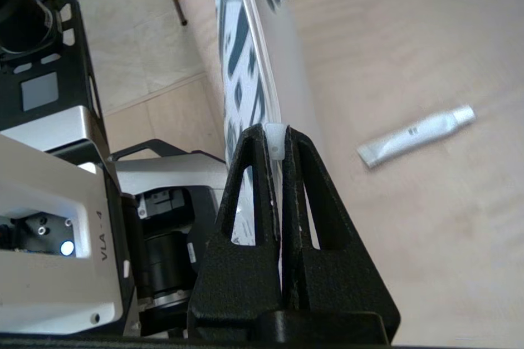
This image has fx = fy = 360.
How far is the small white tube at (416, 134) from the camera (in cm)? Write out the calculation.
True size ≈ 7.7 cm
Edge pixels: (361, 158), (473, 111)
Size in the image = √((473 - 361)² + (158 - 111)²) = 121 px
Distance = focal length × true size / size in the image = 360 × 7.7 / 121 = 22.9 cm
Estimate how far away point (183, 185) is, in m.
0.85
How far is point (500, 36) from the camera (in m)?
0.24
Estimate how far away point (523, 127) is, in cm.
21.8
